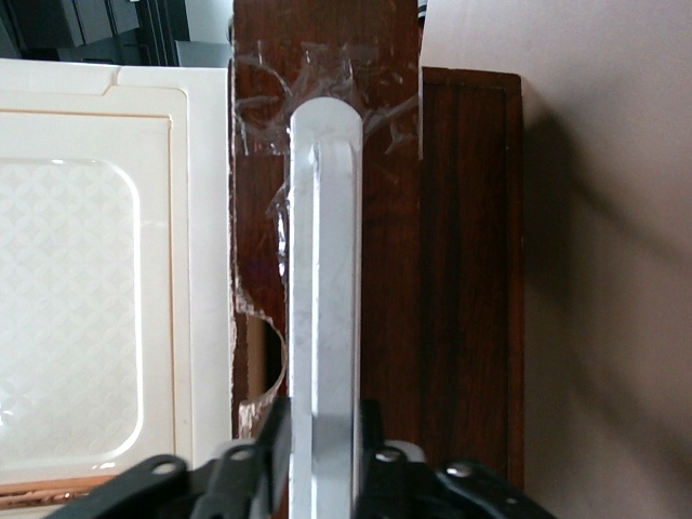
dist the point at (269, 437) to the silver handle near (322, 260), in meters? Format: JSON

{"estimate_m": 0.064}

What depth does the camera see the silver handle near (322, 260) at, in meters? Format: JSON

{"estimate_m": 0.157}

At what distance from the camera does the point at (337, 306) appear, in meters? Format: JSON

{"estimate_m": 0.159}

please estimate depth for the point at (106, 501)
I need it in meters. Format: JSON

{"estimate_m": 0.094}

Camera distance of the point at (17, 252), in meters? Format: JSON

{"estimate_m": 0.277}

